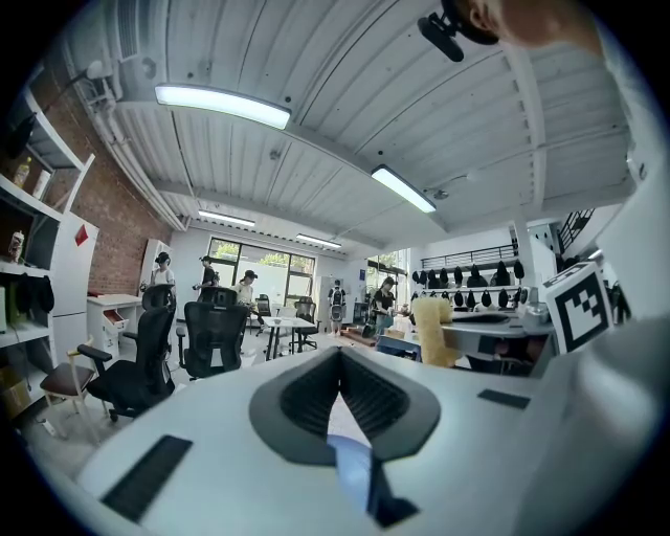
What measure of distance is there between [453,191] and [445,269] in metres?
1.28

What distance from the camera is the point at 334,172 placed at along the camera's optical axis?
6.385ft

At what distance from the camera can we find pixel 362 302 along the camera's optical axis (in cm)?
512.5

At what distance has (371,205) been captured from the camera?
2.67 m

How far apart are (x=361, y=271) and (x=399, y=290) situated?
136.5 centimetres

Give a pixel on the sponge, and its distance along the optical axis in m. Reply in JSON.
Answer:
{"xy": [431, 330], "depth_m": 0.148}

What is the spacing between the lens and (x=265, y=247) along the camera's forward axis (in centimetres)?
436.7

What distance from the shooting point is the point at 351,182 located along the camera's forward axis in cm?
212.9

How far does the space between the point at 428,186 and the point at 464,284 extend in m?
1.62

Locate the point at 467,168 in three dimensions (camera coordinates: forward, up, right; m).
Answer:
(1.411, 1.250, 1.644)

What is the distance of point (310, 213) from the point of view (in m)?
3.08

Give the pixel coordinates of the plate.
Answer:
(351, 461)

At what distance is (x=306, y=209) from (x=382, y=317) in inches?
96.38

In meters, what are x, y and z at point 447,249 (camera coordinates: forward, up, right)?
(3.774, 0.514, 3.088)

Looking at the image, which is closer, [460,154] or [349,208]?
[460,154]

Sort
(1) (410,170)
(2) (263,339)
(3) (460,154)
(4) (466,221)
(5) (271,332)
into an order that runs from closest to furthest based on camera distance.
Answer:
1. (3) (460,154)
2. (1) (410,170)
3. (5) (271,332)
4. (4) (466,221)
5. (2) (263,339)

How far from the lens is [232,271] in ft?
12.73

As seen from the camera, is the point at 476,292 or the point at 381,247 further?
the point at 381,247

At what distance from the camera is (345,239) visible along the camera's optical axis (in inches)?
147.81
